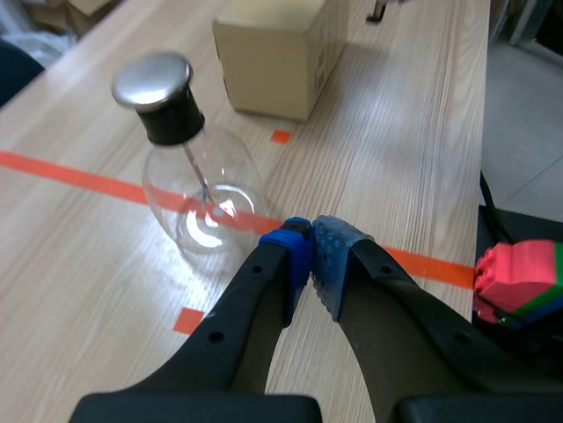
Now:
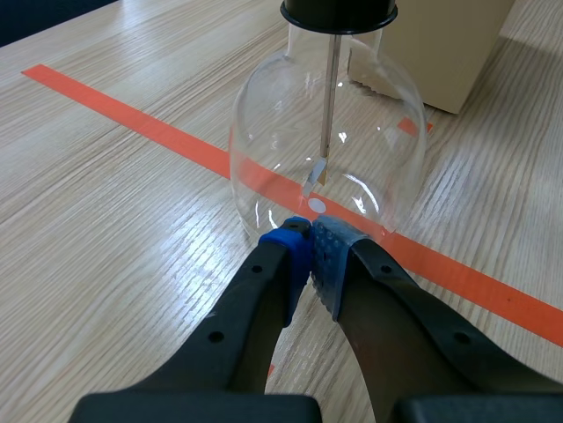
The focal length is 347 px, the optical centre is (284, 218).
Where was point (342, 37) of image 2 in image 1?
[179, 146]
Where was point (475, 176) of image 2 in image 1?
[317, 166]
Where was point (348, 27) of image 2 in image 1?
[179, 142]
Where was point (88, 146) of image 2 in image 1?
[60, 208]
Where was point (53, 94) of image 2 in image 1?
[20, 174]
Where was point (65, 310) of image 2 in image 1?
[80, 314]
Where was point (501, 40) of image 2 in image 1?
[342, 46]
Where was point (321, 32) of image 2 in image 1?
[168, 146]
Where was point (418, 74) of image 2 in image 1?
[273, 101]
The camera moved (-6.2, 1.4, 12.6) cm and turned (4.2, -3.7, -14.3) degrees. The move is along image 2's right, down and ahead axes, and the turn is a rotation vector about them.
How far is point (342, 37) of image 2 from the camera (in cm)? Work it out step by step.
Same point in image 1: (179, 146)
Lens distortion: small
Without the rotation = (179, 146) rotated by (-4.2, 3.7, 14.3) degrees = (221, 153)
Shift in x = 221 - 342 = -121 px
Pixels from centre = 221 - 284 = -63 px
Depth = (focal length · move right - pixels from centre · move ahead) / shift = (347 · (-6.2) - (-63) · 12.6) / (-121) = (-2151.4 - (-793.8)) / (-121) = -1357.6 / (-121) = 11.2 cm
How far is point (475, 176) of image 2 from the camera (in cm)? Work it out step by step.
Same point in image 1: (317, 166)
Lens distortion: small
Without the rotation = (317, 166) rotated by (-4.2, 3.7, 14.3) degrees = (348, 204)
Shift in x = 348 - 475 = -127 px
Pixels from centre = 348 - 284 = 64 px
Depth = (focal length · move right - pixels from centre · move ahead) / shift = (347 · (-6.2) - 64 · 12.6) / (-127) = (-2151.4 - 806.4) / (-127) = -2957.8 / (-127) = 23.3 cm
